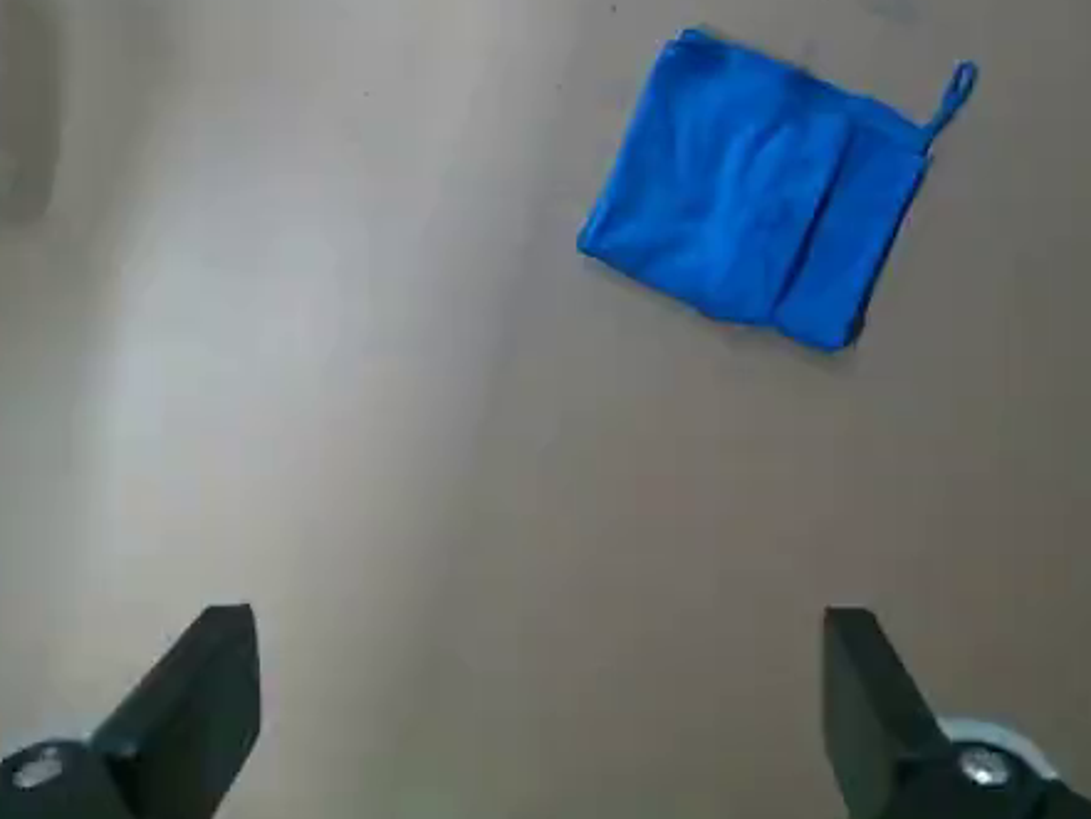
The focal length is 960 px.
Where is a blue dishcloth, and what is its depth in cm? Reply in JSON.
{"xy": [763, 184], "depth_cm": 56.2}
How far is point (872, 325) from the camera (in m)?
0.583
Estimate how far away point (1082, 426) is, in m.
0.589
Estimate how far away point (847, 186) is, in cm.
56.4
